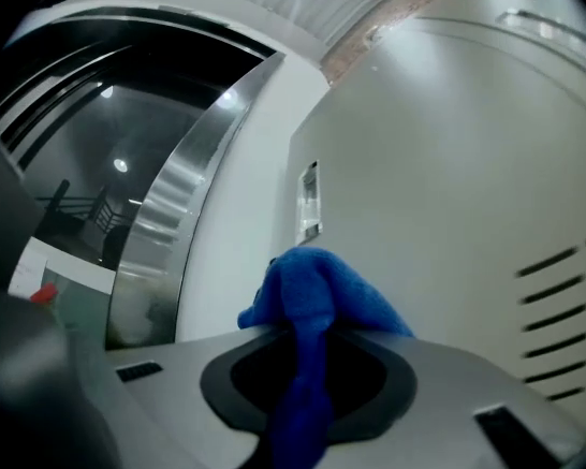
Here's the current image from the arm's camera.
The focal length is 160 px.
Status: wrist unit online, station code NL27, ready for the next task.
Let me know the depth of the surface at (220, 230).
Roughly 0.207 m.
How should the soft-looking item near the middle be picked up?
Pinch a raised fold gently and lift slowly, so it doesn't snag.
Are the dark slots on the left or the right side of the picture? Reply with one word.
Right
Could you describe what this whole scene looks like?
The view is a distorted, wide-angle look at pale grey panels, one of them with dark slots on the right. Something soft and blue sits at the bottom centre over a dark fitting. On the left, a curved metallic strip borders a dark, glassy area with bright spots of light in it.
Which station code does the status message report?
The station code is NL27.
